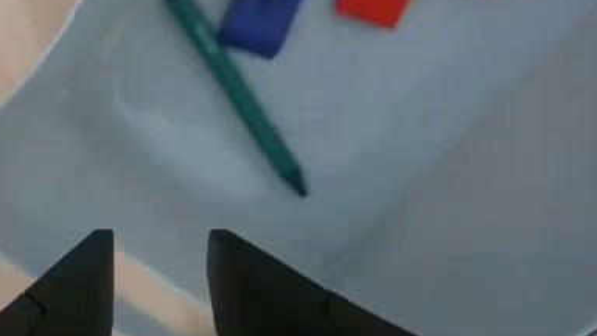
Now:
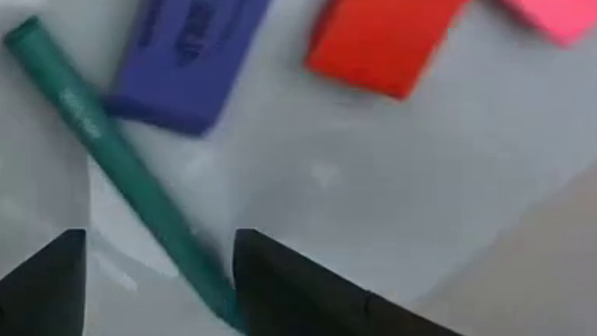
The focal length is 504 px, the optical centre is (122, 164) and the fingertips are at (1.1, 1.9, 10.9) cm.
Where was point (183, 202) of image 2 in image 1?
[262, 98]
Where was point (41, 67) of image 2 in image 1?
[184, 12]
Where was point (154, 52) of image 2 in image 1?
[247, 4]
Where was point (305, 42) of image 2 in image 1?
out of view
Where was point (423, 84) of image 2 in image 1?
[404, 20]
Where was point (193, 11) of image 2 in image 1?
out of view
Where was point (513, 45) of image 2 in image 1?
out of view
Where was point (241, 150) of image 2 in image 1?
[303, 62]
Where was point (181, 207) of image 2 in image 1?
[260, 101]
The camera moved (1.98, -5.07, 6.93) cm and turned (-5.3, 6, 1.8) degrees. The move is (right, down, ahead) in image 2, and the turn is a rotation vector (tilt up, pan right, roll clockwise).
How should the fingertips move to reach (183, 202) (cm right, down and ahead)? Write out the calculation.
Same point in image 1: (262, 98)
Lens distortion: small
Without the rotation = (262, 98) rotated by (5.3, -6, -1.8) degrees = (206, 48)
Disparity in y = 48 - 202 = -154 px
Pixels from centre = 48 - 164 = -116 px
Depth = (focal length * move down - pixels from centre * move ahead) / disparity = (504 * (-5.07) - (-116) * 6.93) / (-154) = (-2555.28 - (-803.88)) / (-154) = -1751.4 / (-154) = 11.4 cm
Right of the camera = (x - centre x) * depth / focal length = (183 - 122) * 11.4 / 504 = 1.4 cm
Down from the camera = (y - centre y) * depth / focal length = (202 - 164) * 11.4 / 504 = 0.9 cm
From the fingertips = (right, down, depth) - fingertips = (1.4, 0.9, 11.4) - (1.1, 1.9, 10.9) = (0.3, -1.0, 0.5) cm
If I closed now, would that point be between the fingertips? maybe
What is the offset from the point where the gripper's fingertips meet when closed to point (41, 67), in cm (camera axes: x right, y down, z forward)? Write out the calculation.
Same point in image 1: (184, 12)
Lens distortion: small
Without the rotation = (184, 12) rotated by (5.3, -6, -1.8) degrees = (126, -40)
Disparity in y = -40 - 67 = -107 px
Pixels from centre = -40 - 164 = -204 px
Depth = (focal length * move down - pixels from centre * move ahead) / disparity = (504 * (-5.07) - (-204) * 6.93) / (-107) = (-2555.28 - (-1413.72)) / (-107) = -1141.56 / (-107) = 10.7 cm
Right of the camera = (x - centre x) * depth / focal length = (41 - 122) * 10.7 / 504 = -1.7 cm
Down from the camera = (y - centre y) * depth / focal length = (67 - 164) * 10.7 / 504 = -2.1 cm
From the fingertips = (right, down, depth) - fingertips = (-1.7, -2.1, 10.7) - (1.1, 1.9, 10.9) = (-2.8, -4.0, -0.2) cm
If I closed now, would that point be between the fingertips? no
